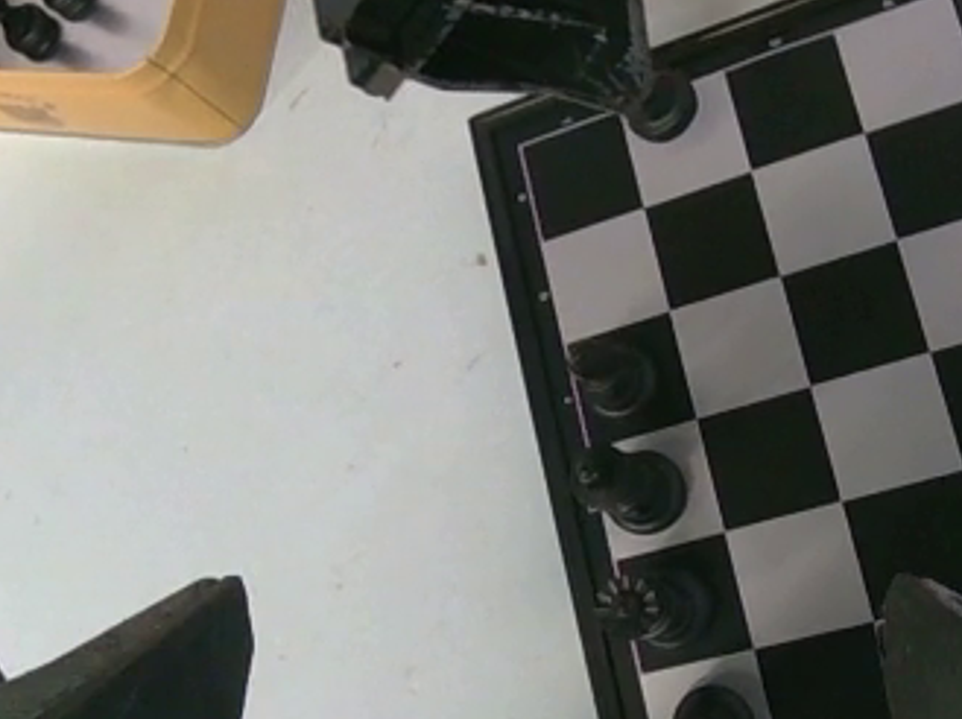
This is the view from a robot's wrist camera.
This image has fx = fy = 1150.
**Looking down the gripper's axis, how far ahead of the tips is the yellow rectangular tin at 194,42?
1: 28.5 cm 2: 8.0 cm 3: 4.2 cm 4: 15.1 cm**
1

**Need the left-right offset of the yellow rectangular tin at 194,42 wrt the fingertips.
1: 13.0 cm to the left 2: 13.0 cm to the right**
1

